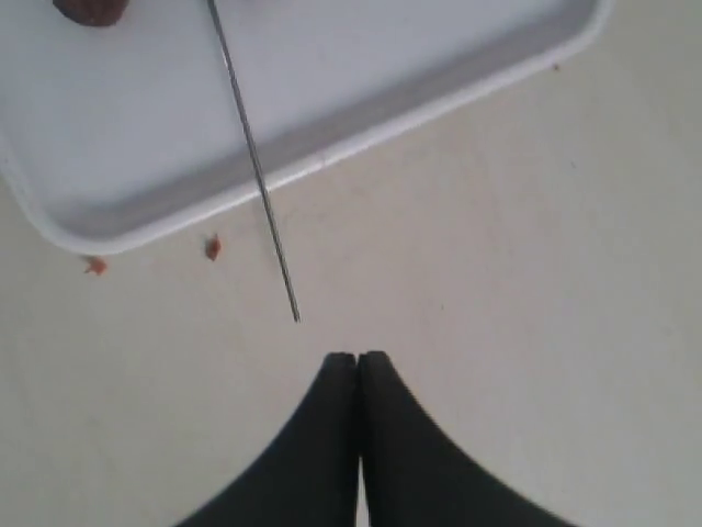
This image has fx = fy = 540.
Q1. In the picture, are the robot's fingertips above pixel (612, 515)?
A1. yes

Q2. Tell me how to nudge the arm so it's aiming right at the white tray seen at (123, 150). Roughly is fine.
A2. 4 inches to the left and 1 inch up

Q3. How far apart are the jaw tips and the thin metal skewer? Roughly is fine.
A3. 7 inches

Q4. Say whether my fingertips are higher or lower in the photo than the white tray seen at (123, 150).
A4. lower

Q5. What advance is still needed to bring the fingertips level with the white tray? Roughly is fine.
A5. 5 inches

